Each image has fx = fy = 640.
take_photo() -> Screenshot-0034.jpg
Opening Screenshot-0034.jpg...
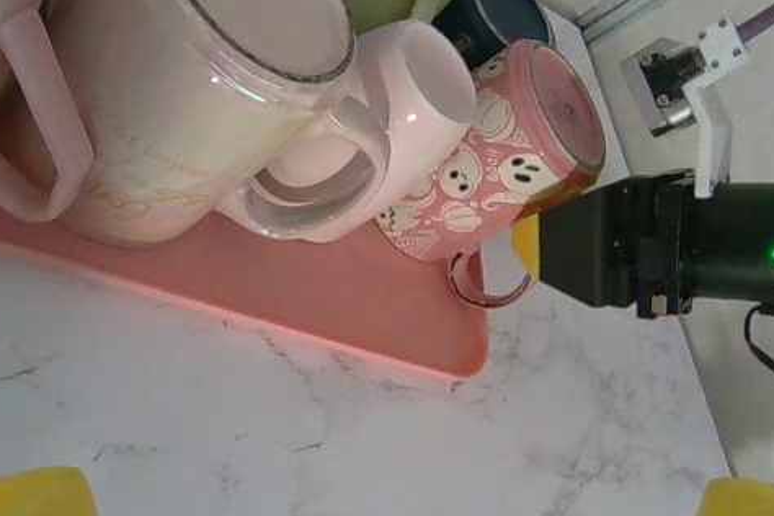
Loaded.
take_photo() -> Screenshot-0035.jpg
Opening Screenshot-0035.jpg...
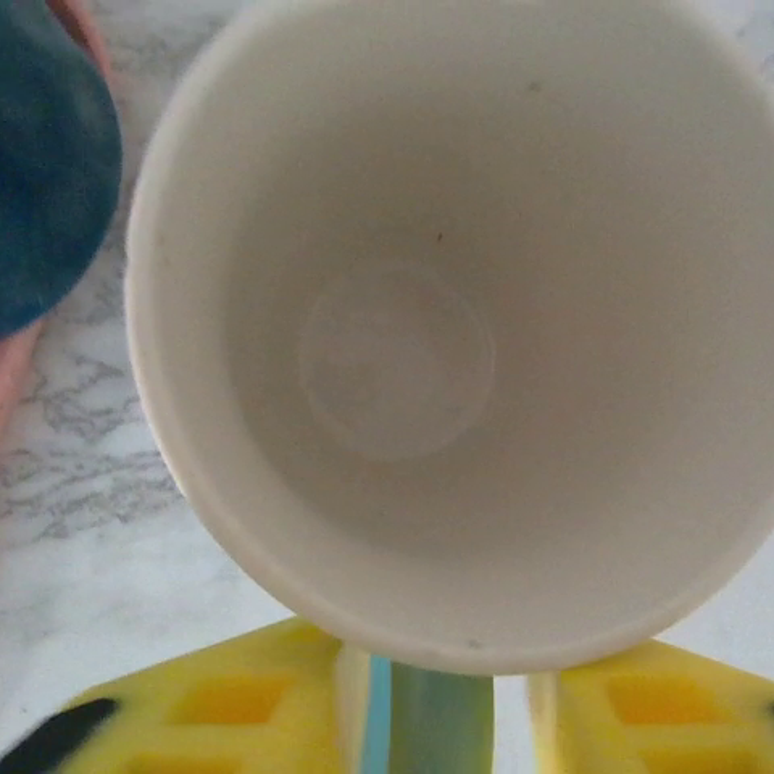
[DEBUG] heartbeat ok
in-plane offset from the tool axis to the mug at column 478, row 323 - Right by 0.7 cm, up by 2.3 cm.
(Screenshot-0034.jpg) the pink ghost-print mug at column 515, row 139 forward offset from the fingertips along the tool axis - 24.9 cm.
